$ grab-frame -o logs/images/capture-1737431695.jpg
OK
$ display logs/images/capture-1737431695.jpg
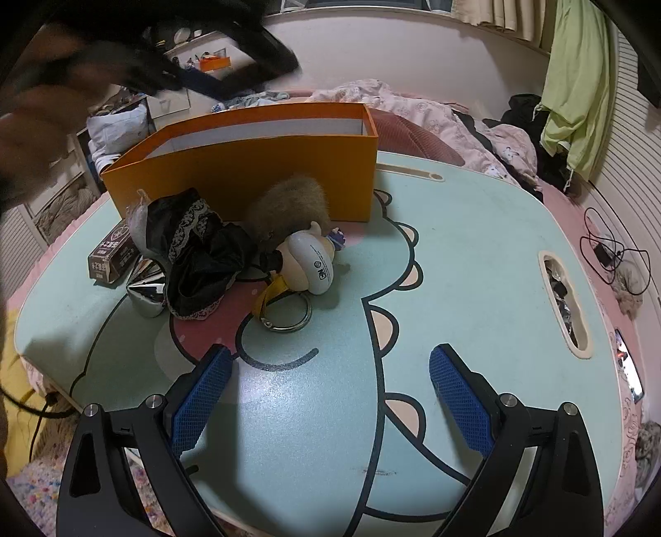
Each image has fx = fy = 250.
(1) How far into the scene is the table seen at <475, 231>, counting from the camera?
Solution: Approx. 7 inches
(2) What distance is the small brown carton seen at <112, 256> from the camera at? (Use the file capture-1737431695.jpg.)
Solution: Approx. 6 inches
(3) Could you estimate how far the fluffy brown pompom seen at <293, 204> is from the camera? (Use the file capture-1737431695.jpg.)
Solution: Approx. 6 inches
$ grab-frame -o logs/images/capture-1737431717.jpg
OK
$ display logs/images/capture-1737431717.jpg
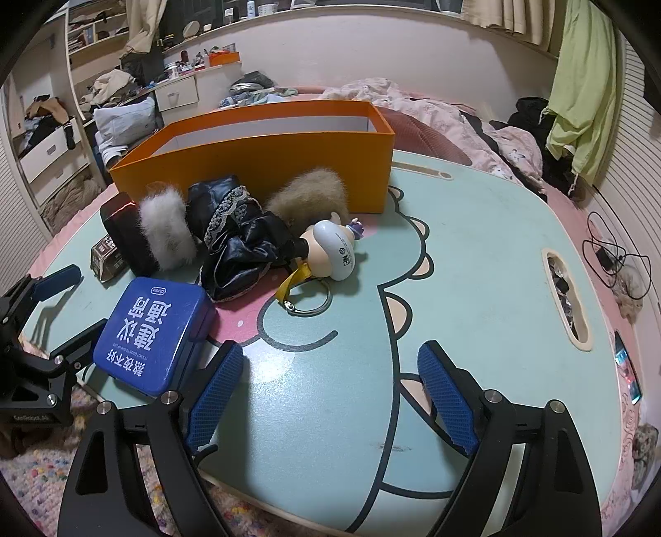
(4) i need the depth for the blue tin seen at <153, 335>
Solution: Approx. 4 inches
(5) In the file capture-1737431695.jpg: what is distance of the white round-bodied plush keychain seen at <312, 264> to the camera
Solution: Approx. 5 inches
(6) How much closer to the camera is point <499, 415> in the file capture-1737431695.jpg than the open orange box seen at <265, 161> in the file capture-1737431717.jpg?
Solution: 4 inches
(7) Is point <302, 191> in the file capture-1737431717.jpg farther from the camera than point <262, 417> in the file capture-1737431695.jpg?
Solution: Yes
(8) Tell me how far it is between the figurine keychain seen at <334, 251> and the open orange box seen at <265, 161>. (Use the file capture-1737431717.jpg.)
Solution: Approx. 4 inches
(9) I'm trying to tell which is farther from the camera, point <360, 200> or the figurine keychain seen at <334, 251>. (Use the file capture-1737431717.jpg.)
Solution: Point <360, 200>
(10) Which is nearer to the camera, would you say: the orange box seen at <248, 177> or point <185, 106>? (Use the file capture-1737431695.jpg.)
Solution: The orange box seen at <248, 177>
